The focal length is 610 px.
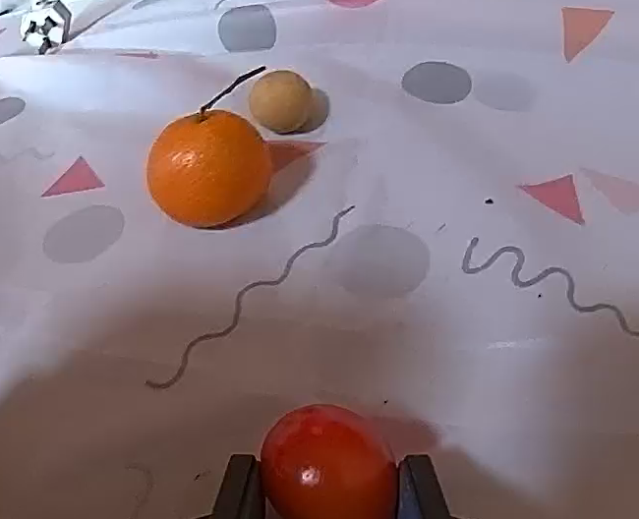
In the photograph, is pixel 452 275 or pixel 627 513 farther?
pixel 452 275

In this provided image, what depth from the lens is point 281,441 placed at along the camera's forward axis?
0.12 metres

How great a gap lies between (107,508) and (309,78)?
20.0 centimetres

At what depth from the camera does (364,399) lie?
0.14 metres

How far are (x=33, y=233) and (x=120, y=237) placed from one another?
0.121 ft

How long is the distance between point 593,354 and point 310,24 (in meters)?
0.20

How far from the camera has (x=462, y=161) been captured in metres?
0.21

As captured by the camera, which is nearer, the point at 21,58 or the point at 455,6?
the point at 455,6

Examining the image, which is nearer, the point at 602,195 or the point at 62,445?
the point at 62,445

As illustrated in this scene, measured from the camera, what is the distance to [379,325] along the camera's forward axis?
0.16 m

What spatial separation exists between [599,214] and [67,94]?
0.24m

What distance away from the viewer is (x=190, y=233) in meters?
0.20

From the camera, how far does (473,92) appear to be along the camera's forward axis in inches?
9.70

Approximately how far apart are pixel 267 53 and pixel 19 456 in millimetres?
216

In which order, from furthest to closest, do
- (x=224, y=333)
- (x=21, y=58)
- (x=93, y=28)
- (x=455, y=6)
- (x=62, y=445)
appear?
(x=93, y=28) > (x=21, y=58) > (x=455, y=6) > (x=224, y=333) > (x=62, y=445)

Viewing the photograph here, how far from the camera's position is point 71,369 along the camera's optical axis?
0.16 m

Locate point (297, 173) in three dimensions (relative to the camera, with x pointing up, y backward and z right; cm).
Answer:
(3.1, -21.7, -0.8)

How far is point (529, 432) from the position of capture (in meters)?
0.13

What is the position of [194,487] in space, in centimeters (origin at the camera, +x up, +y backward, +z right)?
(-5.2, -12.9, -2.9)

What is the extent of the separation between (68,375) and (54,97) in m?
0.18

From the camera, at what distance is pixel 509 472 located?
0.12 meters

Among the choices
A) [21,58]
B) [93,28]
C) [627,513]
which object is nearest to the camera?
[627,513]

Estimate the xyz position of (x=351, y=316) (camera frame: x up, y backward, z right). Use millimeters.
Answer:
(-15, -164, 9)
